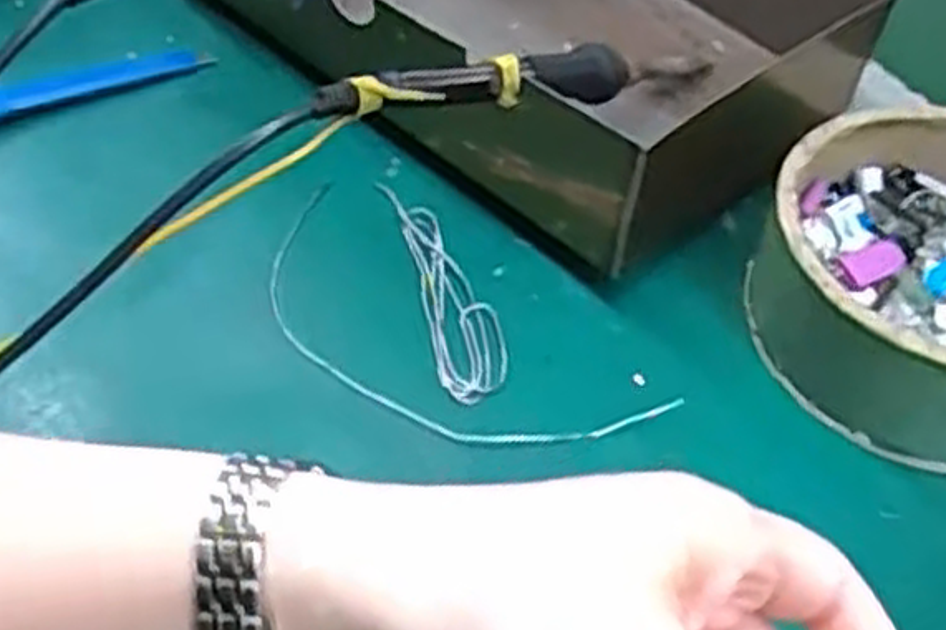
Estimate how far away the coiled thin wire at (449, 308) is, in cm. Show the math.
Opposite edges: (392, 189), (460, 404)
Physical size ≈ 8.1 cm
Size in the image = √((460 − 392)² + (404 − 189)²) = 225 px
Focal length ≈ 1190 px
Distance from the camera = focal length × physical size ÷ size in the image = 1190 × 8.1 ÷ 225 = 42.8 cm
